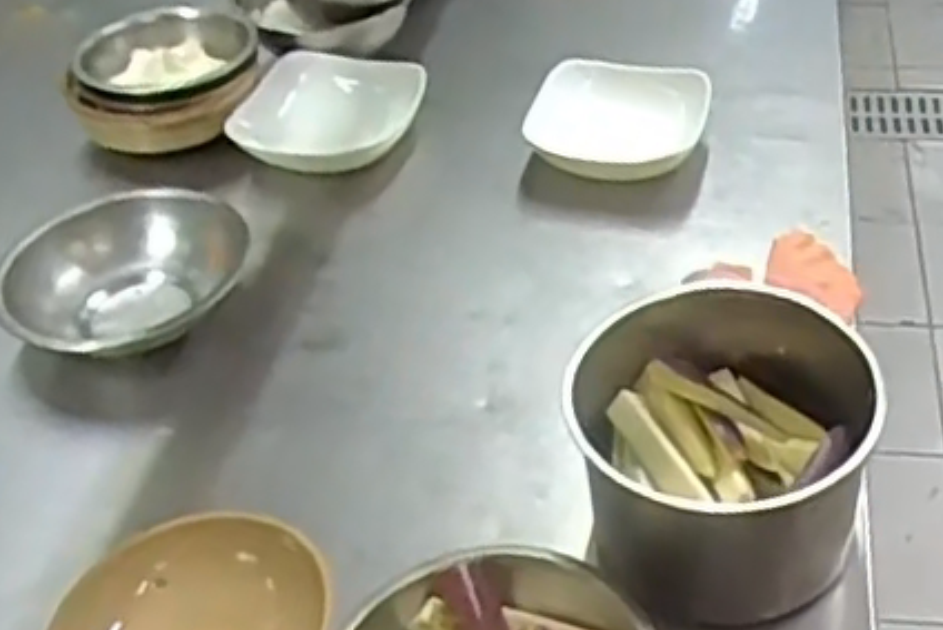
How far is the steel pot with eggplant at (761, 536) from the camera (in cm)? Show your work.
Endpoints: (726, 280), (726, 626)
Physical size ~ 20.4 cm
Apparent size = 626 - 280 = 346 px
Focal length ~ 1240 px
Distance from the camera = focal length * physical size / apparent size = 1240 * 20.4 / 346 = 73.1 cm
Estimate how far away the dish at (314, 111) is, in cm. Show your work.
Endpoints: (238, 106), (412, 124)
Physical size ~ 15.6 cm
Apparent size = sqrt((412 - 238)**2 + (124 - 106)**2) = 175 px
Distance from the camera = focal length * physical size / apparent size = 1240 * 15.6 / 175 = 110.5 cm
